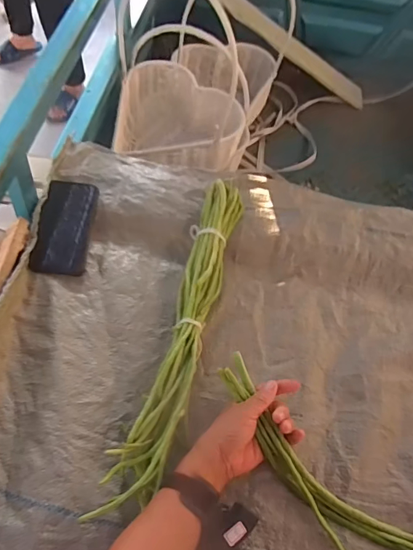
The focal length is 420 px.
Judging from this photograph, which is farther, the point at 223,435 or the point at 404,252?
the point at 404,252

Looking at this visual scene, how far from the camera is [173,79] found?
1.11m

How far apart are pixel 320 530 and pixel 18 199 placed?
1.938 feet

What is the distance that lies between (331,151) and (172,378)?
101.6 centimetres

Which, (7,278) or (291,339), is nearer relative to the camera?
(7,278)

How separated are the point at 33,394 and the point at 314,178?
100.9 cm

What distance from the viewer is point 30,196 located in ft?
2.12

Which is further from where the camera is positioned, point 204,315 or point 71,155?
point 71,155

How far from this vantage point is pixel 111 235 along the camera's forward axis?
2.254 ft

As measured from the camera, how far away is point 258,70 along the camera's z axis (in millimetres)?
1402

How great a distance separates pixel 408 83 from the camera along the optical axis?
159.3 centimetres

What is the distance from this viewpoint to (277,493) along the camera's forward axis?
45.3 cm

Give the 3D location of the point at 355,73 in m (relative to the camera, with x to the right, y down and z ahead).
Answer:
(0.468, -0.625, 1.597)

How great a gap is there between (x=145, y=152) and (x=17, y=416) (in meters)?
0.63

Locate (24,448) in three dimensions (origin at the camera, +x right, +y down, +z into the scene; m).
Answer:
(-0.215, 0.204, 0.449)

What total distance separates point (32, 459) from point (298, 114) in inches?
50.28

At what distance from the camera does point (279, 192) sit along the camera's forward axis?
0.77 metres

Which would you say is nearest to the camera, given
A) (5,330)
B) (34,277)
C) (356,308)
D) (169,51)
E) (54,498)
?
(54,498)

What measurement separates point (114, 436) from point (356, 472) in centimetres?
29.6

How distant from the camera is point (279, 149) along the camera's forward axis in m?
1.38

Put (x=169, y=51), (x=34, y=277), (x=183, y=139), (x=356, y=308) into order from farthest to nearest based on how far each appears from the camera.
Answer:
(x=169, y=51)
(x=183, y=139)
(x=356, y=308)
(x=34, y=277)

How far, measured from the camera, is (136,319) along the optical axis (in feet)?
1.93

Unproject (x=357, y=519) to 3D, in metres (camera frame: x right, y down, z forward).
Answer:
(0.171, 0.277, 0.455)
